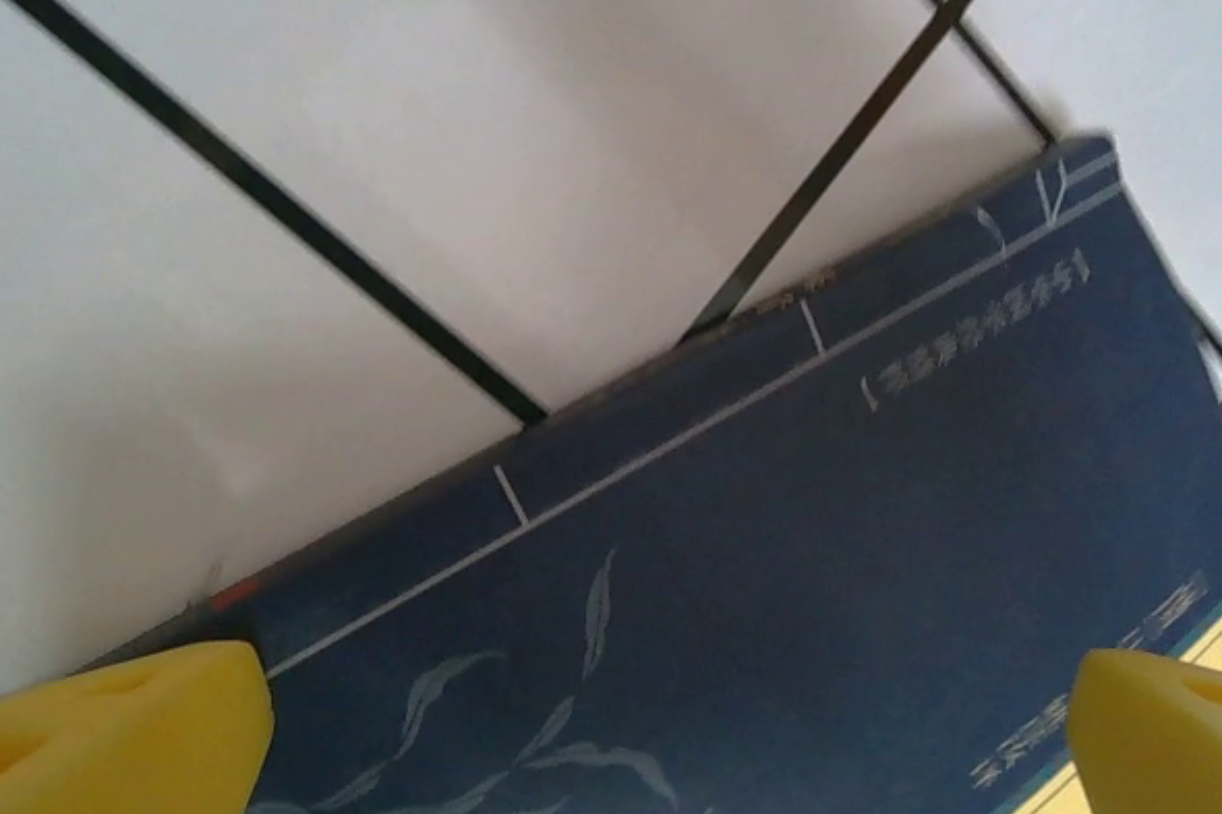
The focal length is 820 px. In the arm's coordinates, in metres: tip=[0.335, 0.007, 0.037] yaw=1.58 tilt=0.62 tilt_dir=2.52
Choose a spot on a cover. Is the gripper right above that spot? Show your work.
Cover: pixel (829, 593)
Where the gripper would land: (624, 649)
Offset right in the image ≈ 0.030 m
Offset up in the image ≈ 0.006 m
Image right, in the arm's axes = (cos(yaw), sin(yaw)) = (cos(1.58), sin(1.58)) = (-0.009, 1.000)
Image up, in the arm's axes = (-sin(yaw), cos(yaw)) = (-1.000, -0.009)
Move = offset right × image right + offset up × image up = 0.030 × (-0.009, 1.000) + 0.006 × (-1.000, -0.009) = (-0.006, 0.030) m
Goal = tip + move = (0.335, 0.007) + (-0.006, 0.030) = (0.329, 0.037) m
Length of the move = √((-0.006)² + 0.030²) = 0.031 m
Lined up (within 0.02 m)? 0.031 ≥ 0.02, so no
